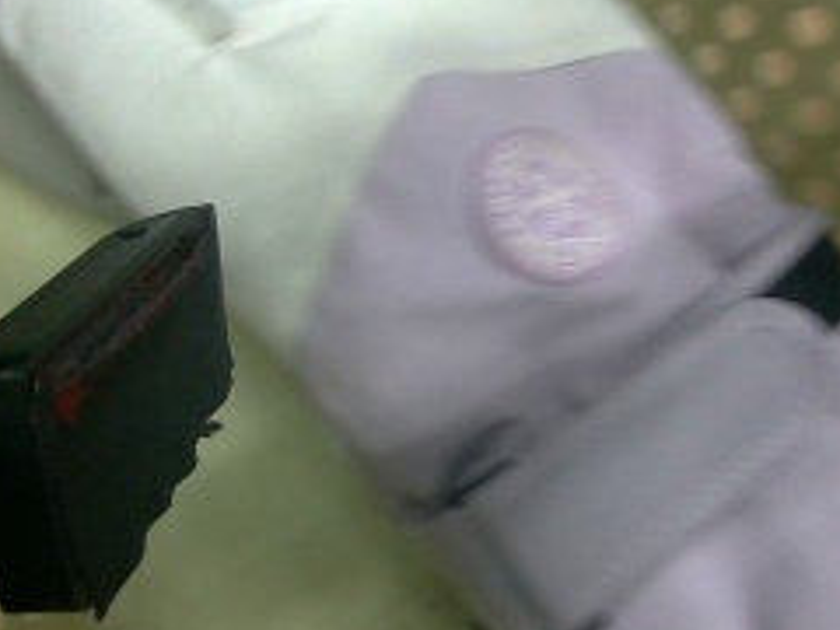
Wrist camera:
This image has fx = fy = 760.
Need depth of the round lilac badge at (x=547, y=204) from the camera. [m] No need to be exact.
0.13 m
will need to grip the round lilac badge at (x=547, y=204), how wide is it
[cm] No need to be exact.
3 cm
